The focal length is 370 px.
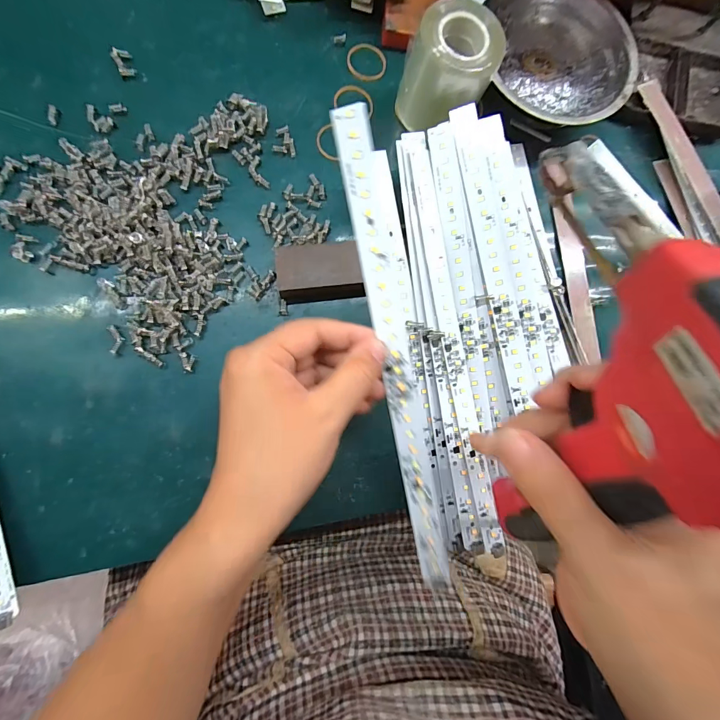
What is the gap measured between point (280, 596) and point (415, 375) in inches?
8.07

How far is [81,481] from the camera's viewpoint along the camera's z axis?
0.239 m

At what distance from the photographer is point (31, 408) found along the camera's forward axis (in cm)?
24.0

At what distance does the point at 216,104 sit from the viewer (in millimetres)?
275

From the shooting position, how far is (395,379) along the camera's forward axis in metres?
0.221

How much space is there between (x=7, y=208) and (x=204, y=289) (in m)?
0.138

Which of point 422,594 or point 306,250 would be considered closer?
point 306,250

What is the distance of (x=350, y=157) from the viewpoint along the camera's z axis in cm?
19.8

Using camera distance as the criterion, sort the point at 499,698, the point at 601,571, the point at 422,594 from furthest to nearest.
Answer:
the point at 422,594 > the point at 499,698 > the point at 601,571

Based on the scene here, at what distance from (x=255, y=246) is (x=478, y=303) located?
0.552 ft

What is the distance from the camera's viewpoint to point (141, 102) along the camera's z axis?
270mm

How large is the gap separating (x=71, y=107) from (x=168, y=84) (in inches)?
2.72

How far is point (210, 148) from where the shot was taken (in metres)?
0.271

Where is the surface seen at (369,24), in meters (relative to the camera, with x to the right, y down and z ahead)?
(0.008, -0.278, 0.304)

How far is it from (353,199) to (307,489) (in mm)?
155

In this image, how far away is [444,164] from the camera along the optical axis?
26.4 centimetres

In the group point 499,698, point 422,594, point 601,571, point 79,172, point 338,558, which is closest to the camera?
point 601,571

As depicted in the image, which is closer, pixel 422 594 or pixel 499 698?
pixel 499 698

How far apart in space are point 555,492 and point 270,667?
0.245 meters

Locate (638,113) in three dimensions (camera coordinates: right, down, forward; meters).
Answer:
(0.248, -0.219, 0.331)

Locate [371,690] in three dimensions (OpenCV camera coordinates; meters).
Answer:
(0.007, 0.190, 0.216)

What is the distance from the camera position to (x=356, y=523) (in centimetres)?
34.8
